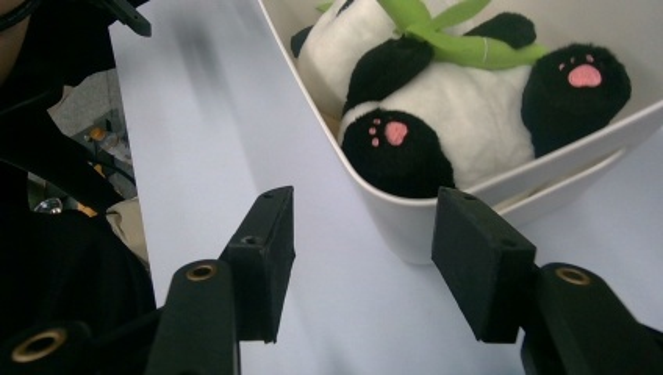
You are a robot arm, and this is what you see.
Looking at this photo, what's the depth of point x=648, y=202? I'd say 24.9 centimeters.
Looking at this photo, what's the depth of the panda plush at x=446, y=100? I'd say 18.7 centimeters.
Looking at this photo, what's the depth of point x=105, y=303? I'd say 39.2 centimeters.
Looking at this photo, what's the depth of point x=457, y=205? I'd say 8.9 centimeters.
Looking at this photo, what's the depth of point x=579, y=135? I'd say 17.5 centimeters.
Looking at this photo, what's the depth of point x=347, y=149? I'd say 16.5 centimeters.
